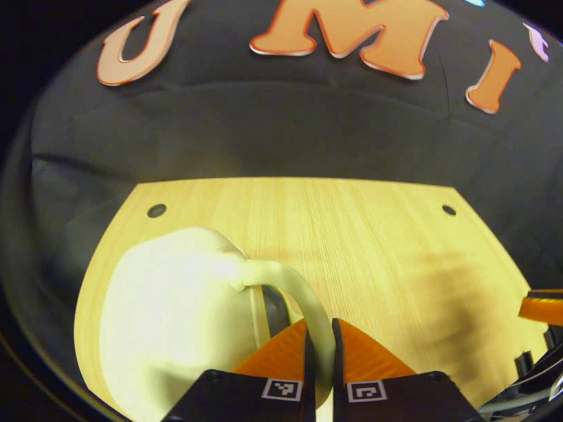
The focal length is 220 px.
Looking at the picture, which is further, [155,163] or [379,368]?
[155,163]

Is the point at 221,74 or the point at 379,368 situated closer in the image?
the point at 379,368

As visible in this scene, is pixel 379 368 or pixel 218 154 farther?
pixel 218 154

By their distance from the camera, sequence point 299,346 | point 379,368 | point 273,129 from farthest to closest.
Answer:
point 273,129
point 299,346
point 379,368

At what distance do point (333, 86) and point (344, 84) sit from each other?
21 millimetres

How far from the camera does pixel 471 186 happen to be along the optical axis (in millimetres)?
454

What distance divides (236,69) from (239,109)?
10.4 cm

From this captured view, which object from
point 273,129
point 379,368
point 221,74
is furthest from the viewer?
point 273,129

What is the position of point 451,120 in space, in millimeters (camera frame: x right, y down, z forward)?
(385, -262, 365)

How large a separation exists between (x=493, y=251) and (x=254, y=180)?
72.7 centimetres

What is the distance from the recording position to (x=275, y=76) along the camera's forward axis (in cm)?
34.5

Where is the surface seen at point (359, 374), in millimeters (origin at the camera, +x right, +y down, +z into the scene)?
(29, 79, 64)

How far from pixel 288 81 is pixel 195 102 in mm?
195

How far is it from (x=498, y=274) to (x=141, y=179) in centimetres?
104.3

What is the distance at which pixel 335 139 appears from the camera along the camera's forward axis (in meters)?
0.481

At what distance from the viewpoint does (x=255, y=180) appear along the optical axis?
1.948 feet

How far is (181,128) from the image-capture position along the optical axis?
0.438 meters

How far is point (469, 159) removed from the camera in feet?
1.328

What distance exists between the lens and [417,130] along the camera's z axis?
0.424 m

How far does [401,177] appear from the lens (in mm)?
545

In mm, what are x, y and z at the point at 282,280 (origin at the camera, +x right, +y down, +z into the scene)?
(0, 47, 128)

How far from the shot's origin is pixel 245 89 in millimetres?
368

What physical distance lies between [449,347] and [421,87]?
0.604 m
